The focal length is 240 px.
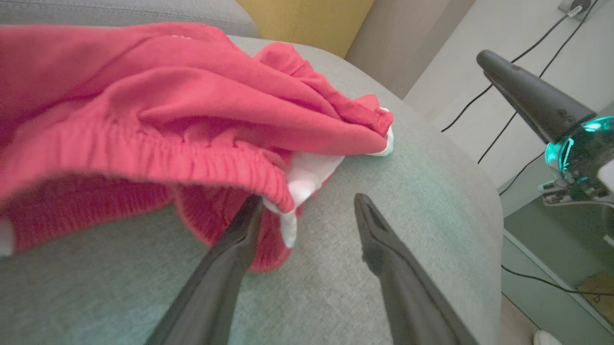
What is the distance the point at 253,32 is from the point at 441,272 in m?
0.630

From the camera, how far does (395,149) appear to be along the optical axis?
0.939 feet

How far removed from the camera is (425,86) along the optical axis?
913 millimetres

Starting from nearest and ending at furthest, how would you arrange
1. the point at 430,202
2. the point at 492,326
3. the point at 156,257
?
the point at 156,257
the point at 492,326
the point at 430,202

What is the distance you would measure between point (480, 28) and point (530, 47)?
0.526 ft

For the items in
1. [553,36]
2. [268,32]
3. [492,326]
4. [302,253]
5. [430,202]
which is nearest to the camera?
[302,253]

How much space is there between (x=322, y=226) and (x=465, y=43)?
3.216 ft

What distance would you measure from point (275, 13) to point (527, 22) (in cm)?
76.8

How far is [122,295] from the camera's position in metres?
0.088

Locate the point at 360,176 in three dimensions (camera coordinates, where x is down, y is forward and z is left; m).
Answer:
(-0.006, 0.214, -0.048)

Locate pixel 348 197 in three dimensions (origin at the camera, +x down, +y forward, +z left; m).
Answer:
(0.012, 0.188, -0.033)

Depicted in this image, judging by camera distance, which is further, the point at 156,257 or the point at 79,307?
the point at 156,257

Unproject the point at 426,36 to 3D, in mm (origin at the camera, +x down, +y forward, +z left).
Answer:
(-447, 700, -362)

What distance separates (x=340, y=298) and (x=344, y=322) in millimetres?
12

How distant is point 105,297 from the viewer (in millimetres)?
85

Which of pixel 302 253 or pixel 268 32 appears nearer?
pixel 302 253

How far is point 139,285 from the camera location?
0.303ft

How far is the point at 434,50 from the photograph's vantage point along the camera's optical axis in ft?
2.680

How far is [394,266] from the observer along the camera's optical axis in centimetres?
6.9

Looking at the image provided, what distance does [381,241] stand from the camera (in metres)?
0.077

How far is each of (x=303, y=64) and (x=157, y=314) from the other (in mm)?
170

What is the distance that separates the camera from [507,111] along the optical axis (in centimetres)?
75.6
